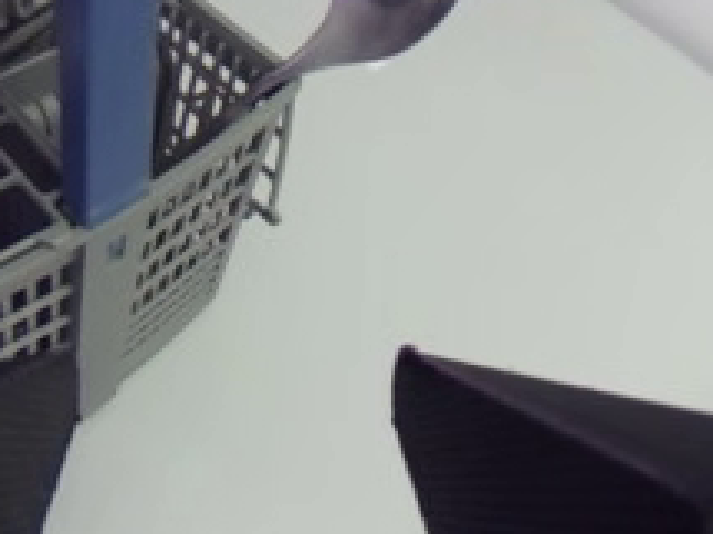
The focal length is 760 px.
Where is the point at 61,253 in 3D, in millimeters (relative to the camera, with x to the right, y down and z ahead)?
(-64, -2, 156)

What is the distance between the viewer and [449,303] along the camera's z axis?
0.339 metres

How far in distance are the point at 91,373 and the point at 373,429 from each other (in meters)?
0.117

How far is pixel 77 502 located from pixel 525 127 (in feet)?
1.062

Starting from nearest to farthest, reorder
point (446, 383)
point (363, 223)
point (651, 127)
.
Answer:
point (446, 383) < point (363, 223) < point (651, 127)

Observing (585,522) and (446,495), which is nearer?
(585,522)

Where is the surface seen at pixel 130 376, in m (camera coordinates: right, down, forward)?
(-0.082, 0.042, 0.268)

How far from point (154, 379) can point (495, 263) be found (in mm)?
174

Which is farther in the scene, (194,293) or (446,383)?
(194,293)

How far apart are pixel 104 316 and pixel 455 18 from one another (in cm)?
36.8

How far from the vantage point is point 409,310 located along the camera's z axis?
1.080ft

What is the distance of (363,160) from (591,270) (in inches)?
5.22

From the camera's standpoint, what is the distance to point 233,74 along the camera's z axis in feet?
0.718

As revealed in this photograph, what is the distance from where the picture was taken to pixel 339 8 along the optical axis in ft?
0.653

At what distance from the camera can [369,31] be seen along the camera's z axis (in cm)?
19.3

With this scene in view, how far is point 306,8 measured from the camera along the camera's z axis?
44.1 cm

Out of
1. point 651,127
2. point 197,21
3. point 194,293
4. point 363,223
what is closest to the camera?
point 197,21

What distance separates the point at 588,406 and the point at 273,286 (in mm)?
242

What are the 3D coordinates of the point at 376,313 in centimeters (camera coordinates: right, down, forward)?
(0.9, 2.0, 32.2)

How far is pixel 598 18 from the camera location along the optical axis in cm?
56.0

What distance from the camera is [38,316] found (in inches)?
6.85

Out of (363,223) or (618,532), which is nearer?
(618,532)

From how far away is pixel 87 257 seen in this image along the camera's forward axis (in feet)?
0.537
